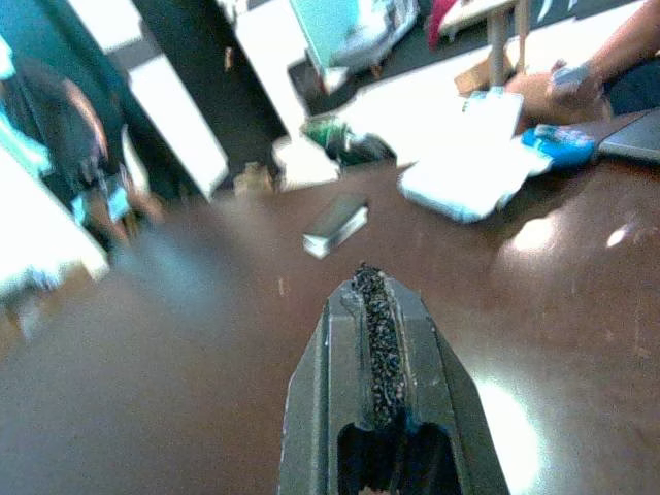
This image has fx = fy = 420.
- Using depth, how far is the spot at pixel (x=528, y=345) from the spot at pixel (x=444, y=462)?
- 25.0 centimetres
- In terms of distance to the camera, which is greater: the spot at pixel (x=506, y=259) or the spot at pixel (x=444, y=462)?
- the spot at pixel (x=506, y=259)
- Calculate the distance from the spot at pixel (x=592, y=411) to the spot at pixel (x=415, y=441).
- 21.8 centimetres
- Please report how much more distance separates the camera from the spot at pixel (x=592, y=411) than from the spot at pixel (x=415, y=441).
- 16.2 centimetres
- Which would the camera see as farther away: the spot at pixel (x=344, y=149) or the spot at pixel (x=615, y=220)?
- the spot at pixel (x=344, y=149)
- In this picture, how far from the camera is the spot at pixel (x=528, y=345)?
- 28.2 centimetres
